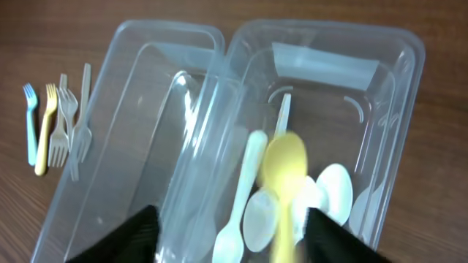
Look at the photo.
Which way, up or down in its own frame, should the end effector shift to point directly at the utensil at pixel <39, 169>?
Down.
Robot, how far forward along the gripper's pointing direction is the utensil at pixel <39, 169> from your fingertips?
0.256 metres.
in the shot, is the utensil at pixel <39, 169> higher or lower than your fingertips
Higher.
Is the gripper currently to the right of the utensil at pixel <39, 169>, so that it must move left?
Yes.
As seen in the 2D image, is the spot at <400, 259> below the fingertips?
Yes.
